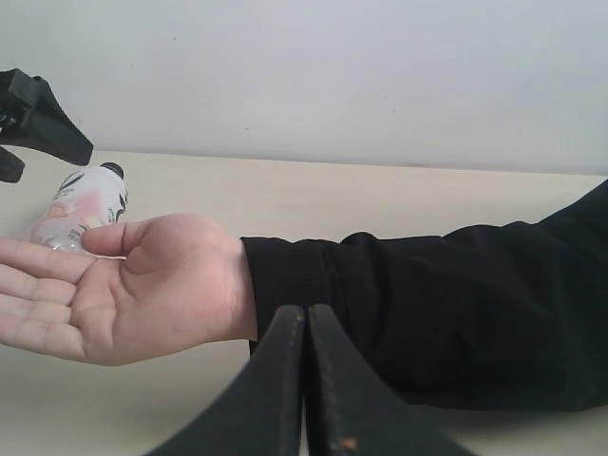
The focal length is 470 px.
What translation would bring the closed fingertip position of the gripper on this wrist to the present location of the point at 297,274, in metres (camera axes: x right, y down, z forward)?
(-0.002, 0.002, 0.122)

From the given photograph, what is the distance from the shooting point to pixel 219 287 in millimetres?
241

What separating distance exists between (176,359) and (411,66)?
1.599 ft

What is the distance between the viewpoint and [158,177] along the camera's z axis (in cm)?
62.9

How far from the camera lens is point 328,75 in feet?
2.16

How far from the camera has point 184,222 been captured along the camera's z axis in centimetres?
26.7

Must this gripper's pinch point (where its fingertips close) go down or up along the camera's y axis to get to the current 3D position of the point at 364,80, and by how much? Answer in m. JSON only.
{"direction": "up", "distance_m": 0.212}

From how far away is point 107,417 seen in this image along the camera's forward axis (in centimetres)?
31.2

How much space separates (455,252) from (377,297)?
59 mm

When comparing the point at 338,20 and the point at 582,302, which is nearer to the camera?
the point at 582,302

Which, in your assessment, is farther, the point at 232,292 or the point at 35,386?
the point at 35,386

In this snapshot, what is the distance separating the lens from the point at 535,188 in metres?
0.65

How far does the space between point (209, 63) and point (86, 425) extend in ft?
1.61

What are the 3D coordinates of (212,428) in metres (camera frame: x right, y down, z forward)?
(-0.013, 0.031, 0.066)

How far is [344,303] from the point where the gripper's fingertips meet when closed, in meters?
0.12

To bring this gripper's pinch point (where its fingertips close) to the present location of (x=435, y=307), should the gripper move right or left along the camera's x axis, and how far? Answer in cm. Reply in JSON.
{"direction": "right", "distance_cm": 6.9}

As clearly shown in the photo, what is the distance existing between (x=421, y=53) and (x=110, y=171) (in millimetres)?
425

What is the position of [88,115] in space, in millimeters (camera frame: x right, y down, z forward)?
(-322, -141, 710)

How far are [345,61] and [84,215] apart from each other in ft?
1.28

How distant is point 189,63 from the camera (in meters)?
0.66

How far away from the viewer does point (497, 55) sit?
63.2cm

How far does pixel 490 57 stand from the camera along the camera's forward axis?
0.63 meters

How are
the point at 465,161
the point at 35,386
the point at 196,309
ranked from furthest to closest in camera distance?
1. the point at 465,161
2. the point at 35,386
3. the point at 196,309

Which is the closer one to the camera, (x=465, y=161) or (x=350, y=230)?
(x=350, y=230)

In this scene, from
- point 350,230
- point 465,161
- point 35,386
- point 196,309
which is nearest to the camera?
point 196,309

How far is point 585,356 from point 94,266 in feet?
0.91

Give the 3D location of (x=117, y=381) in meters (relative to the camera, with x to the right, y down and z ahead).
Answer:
(-0.133, 0.123, 0.339)
